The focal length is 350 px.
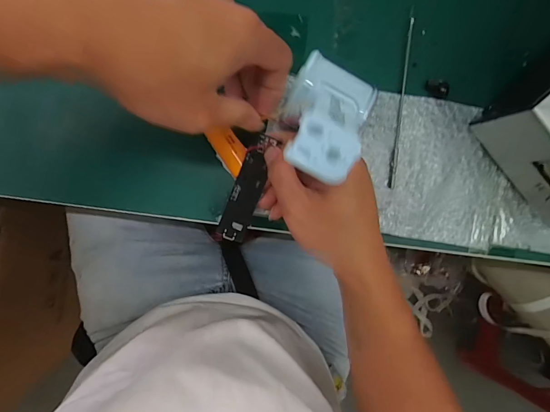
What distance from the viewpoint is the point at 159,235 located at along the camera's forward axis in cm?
46.9

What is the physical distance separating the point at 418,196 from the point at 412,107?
0.260 ft

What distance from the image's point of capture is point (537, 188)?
0.300 meters

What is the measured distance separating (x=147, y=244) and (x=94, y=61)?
0.342 metres

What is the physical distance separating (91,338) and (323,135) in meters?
0.425

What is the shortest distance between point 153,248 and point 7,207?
32.7 centimetres

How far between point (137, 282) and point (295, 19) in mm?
346

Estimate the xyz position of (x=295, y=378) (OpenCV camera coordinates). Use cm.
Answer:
(1.8, 15.1, 31.0)

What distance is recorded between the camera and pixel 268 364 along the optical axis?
0.305 m

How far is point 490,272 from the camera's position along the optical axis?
0.684 metres

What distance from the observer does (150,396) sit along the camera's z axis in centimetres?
22.0

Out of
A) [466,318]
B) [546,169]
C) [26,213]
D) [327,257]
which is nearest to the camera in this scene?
[327,257]

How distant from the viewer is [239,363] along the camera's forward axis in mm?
286

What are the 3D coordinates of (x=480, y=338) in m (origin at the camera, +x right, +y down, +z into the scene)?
(0.642, 0.413, 1.106)

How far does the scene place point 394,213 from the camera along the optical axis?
313mm

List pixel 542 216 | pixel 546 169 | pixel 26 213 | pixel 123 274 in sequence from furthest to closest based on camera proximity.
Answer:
pixel 26 213, pixel 123 274, pixel 542 216, pixel 546 169

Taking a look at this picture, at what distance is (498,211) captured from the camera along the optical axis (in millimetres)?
327

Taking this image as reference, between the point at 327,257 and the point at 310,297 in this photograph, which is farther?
the point at 310,297

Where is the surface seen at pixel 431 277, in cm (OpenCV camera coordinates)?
(46.0, 20.9, 104.3)

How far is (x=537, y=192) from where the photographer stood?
0.302 meters

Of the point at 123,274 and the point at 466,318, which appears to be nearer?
the point at 123,274

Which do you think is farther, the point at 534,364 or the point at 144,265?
the point at 534,364

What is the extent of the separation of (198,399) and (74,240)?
0.327 m
